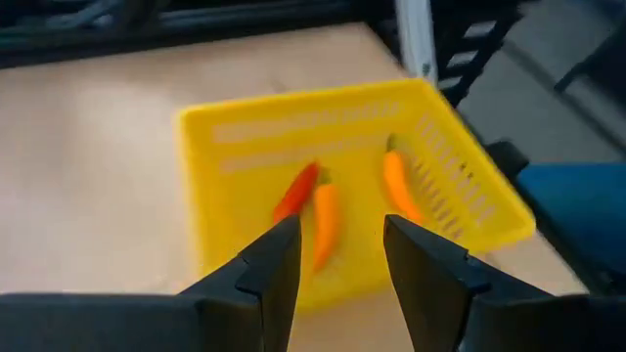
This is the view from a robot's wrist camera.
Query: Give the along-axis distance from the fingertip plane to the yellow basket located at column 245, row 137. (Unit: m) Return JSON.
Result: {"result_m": 0.085}
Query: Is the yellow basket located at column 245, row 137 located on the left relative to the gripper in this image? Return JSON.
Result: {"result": true}
